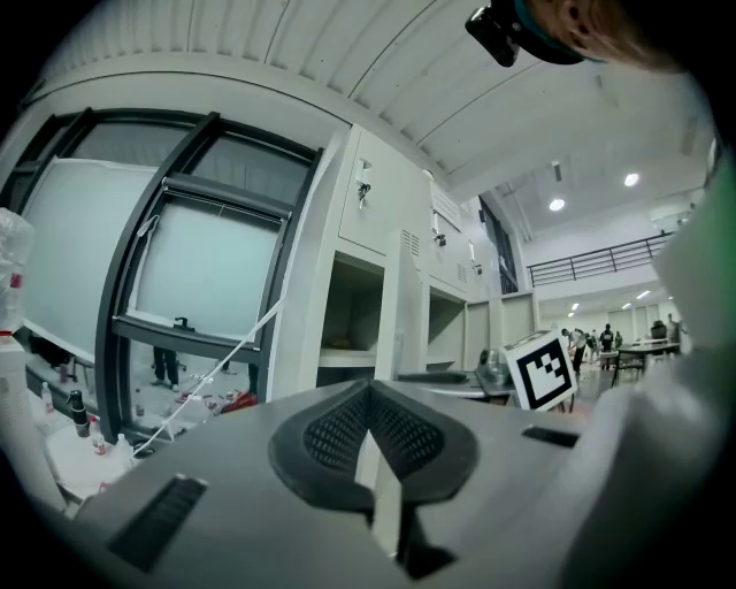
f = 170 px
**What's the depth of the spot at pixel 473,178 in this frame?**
Looks like 1.299 m.

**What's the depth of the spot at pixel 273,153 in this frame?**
Looks like 1.077 m.

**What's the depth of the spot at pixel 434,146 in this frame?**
Looks like 1.280 m.

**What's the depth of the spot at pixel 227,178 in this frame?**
Looks like 0.888 m.

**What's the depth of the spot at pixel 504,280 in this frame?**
Looks like 3.509 m.

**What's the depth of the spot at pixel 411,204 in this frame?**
Looks like 0.496 m.

